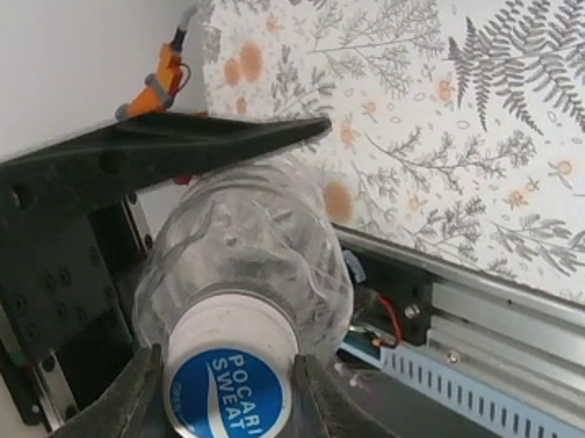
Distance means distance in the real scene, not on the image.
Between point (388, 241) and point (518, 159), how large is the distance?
155mm

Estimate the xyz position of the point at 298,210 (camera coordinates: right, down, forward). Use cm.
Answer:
(0.1, -0.2, 19.4)

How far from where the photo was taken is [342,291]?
7.64 inches

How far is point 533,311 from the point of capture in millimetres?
472

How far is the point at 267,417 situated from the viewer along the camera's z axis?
9.7cm

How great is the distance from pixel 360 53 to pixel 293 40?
92 millimetres

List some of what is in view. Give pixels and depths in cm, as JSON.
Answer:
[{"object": "bottle cap", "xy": [229, 394], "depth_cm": 10.8}]

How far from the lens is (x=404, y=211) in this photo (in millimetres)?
553

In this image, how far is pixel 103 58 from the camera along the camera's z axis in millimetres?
760

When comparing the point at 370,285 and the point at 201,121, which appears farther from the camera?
the point at 370,285

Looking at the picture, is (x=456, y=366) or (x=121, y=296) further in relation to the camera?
(x=456, y=366)

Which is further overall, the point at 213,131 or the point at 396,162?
the point at 396,162

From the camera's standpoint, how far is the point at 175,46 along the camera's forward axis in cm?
81.4

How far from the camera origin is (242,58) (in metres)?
0.695

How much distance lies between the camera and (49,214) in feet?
0.605

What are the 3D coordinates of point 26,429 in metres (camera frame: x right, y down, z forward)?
(-0.086, 0.068, 0.197)

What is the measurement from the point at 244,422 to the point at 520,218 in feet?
1.328

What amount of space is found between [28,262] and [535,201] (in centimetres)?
35.7
